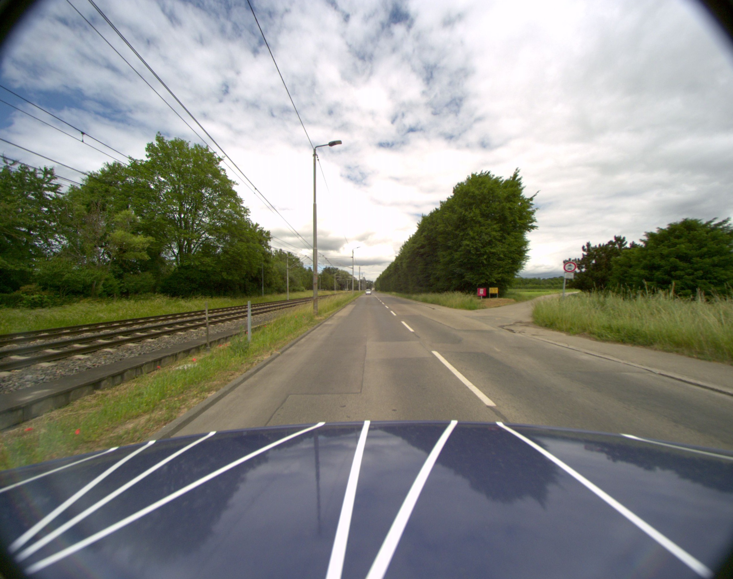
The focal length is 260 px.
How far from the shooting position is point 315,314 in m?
13.0

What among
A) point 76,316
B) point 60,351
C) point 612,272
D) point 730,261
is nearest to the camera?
point 60,351

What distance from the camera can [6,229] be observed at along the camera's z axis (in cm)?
1666

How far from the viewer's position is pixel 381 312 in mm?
17587

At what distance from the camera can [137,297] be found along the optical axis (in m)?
23.8

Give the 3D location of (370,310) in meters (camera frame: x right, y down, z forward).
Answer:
(0.16, 1.35, 19.23)

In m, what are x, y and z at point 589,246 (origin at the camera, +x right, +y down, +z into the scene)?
(19.63, -4.08, 22.77)

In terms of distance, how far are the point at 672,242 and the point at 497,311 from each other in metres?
8.52

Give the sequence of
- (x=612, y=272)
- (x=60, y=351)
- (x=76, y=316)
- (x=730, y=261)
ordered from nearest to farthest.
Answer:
(x=60, y=351)
(x=730, y=261)
(x=76, y=316)
(x=612, y=272)

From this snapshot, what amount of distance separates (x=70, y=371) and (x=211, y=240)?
33289mm

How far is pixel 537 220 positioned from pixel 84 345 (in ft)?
97.9

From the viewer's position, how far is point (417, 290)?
148 ft

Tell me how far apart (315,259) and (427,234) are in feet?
75.8

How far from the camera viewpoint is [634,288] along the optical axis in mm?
15785

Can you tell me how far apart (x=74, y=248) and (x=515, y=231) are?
3857 centimetres

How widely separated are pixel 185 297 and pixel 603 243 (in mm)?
42629

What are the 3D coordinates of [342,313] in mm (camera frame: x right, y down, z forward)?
(-1836, 1464, 18239)

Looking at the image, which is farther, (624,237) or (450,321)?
(624,237)

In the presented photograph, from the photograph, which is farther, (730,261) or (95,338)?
(730,261)

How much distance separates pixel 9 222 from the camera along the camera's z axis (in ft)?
53.6

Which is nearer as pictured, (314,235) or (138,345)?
(138,345)

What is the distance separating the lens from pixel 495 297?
22.5 metres

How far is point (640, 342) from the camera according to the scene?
6.77 meters
